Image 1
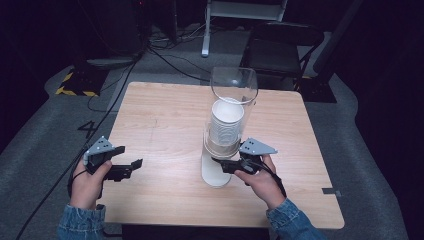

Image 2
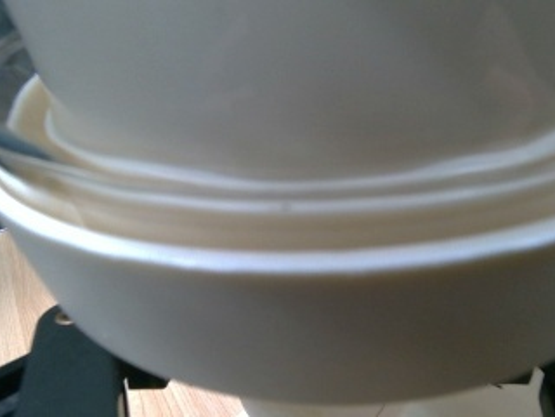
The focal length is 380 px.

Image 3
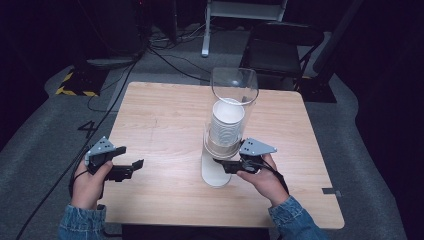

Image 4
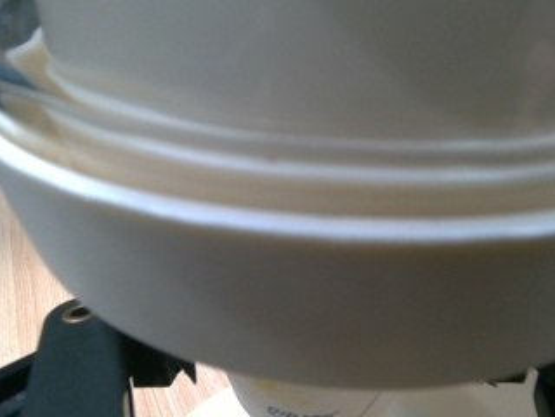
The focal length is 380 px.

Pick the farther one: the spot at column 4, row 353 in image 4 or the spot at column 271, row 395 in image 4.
The spot at column 4, row 353 in image 4

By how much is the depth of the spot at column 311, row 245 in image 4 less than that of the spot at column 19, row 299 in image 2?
237 millimetres

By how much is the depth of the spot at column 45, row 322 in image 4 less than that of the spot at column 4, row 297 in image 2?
218 millimetres

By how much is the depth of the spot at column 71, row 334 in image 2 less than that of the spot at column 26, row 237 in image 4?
239 millimetres

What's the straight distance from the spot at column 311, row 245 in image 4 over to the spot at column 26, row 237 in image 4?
330 millimetres

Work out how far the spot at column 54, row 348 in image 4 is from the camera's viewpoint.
65 millimetres

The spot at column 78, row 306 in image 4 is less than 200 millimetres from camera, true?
Yes

